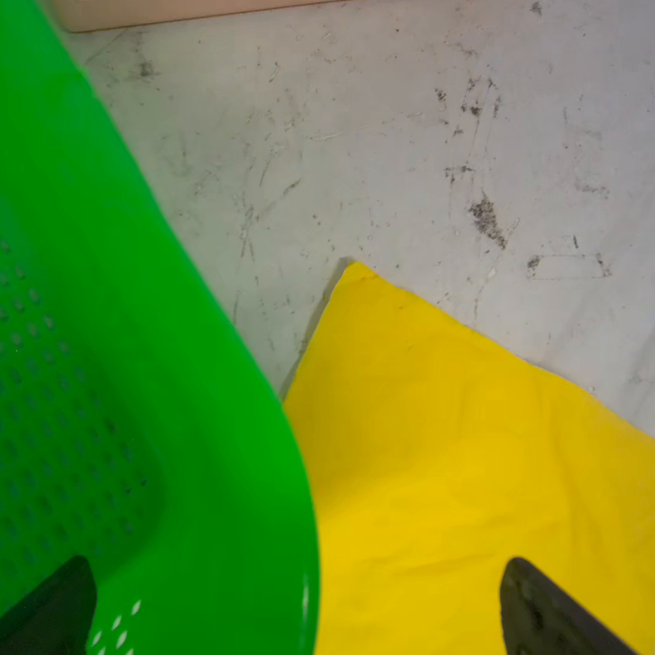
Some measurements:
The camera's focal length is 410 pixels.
How far in front of the end effector tip, along its axis, is the green basket at x=49, y=415, in millimetres? 76
Identify whether the green basket at x=49, y=415 is left or right of the gripper in the image. left
